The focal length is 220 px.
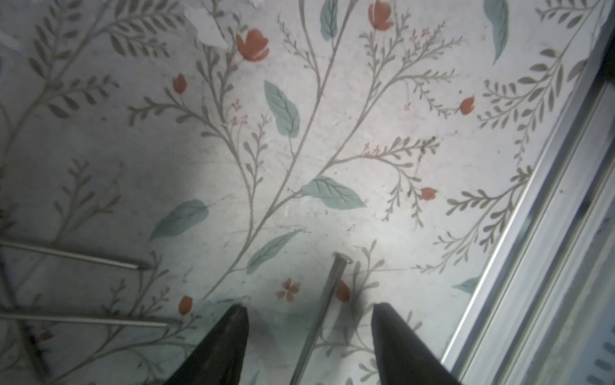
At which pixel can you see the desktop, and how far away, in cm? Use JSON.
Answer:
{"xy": [332, 132], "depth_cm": 9.7}

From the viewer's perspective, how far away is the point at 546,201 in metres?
0.118

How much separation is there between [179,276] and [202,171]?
0.144 feet

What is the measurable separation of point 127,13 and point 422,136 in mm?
130

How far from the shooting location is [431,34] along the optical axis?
0.325 ft

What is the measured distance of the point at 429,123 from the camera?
0.103 metres

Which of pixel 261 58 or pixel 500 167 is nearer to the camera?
pixel 261 58

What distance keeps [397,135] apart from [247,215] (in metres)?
0.077

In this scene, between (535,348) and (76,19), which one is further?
(535,348)

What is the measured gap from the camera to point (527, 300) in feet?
0.405

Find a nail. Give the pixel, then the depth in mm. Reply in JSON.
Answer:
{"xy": [318, 317], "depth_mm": 105}

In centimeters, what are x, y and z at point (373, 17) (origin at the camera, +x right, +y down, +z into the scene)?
(2.9, -7.2, 9.5)

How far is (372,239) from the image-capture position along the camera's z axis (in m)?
0.105

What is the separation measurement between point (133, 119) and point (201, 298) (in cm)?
7.5

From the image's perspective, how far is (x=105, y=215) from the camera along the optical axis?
86 millimetres

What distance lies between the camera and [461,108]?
0.344 feet

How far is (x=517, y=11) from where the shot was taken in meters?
0.104

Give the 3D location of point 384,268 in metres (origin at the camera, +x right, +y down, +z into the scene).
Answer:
(0.038, 0.035, 0.107)

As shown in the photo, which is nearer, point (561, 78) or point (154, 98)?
point (154, 98)
